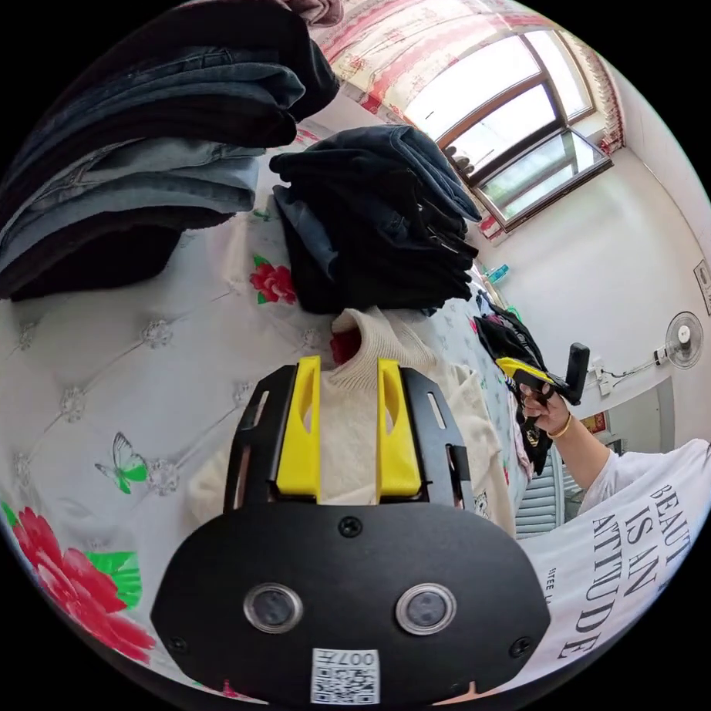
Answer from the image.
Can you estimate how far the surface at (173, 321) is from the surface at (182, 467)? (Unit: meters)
0.162 m.
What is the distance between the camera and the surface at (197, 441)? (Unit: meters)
0.172 m.
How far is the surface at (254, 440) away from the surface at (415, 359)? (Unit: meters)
0.312 m.
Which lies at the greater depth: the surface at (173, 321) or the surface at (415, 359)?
The surface at (415, 359).
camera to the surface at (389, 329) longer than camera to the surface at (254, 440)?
Yep.
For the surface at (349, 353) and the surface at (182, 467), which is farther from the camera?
The surface at (349, 353).
